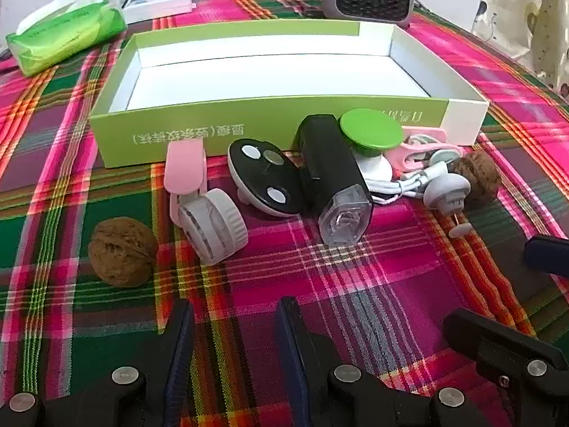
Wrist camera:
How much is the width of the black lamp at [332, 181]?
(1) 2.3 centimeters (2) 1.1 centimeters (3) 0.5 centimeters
1
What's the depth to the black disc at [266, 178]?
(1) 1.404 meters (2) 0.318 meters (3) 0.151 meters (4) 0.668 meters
3
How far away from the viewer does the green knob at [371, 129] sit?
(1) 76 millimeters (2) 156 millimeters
2
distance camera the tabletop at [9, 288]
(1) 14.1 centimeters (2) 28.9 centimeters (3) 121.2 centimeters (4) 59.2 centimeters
1
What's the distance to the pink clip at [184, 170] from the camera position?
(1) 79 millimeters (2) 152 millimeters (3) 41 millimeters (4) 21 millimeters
2
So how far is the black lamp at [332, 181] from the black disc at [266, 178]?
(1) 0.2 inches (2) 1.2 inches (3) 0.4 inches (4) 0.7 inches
2
